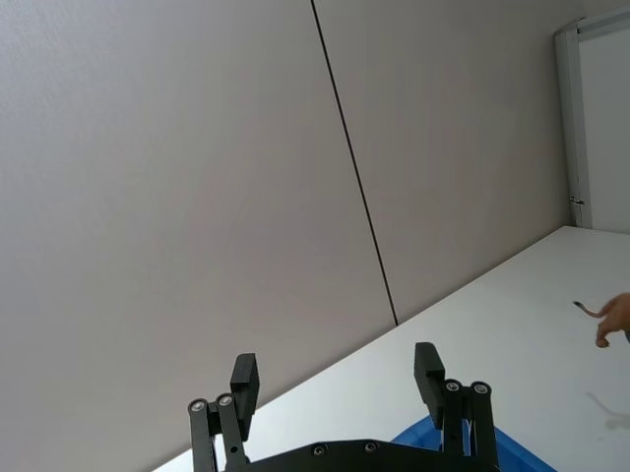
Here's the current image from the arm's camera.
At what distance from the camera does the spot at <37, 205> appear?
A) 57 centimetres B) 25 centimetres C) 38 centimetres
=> C
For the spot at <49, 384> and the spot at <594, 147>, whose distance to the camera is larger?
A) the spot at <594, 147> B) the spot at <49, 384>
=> A
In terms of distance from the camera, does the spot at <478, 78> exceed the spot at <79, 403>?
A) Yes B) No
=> A
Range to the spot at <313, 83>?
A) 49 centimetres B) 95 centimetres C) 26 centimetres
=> A
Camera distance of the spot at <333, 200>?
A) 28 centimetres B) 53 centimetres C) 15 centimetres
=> B
